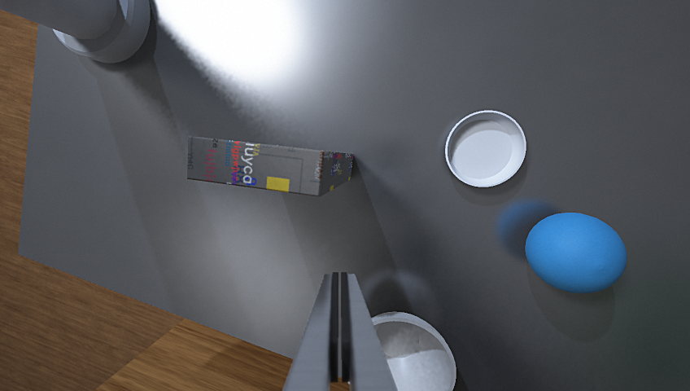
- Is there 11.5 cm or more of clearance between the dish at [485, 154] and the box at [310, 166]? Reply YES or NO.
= NO
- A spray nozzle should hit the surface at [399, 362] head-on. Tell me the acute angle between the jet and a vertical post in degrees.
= 47
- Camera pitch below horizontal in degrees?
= 78
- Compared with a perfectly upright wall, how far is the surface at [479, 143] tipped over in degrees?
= 90
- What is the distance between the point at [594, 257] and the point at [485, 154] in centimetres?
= 9.8
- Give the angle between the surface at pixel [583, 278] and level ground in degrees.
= 25
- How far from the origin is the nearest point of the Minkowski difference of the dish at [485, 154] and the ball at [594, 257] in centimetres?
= 3.8
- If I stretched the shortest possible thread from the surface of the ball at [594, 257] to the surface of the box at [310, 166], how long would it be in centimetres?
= 14.3
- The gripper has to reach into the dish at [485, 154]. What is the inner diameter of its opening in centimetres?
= 5.5
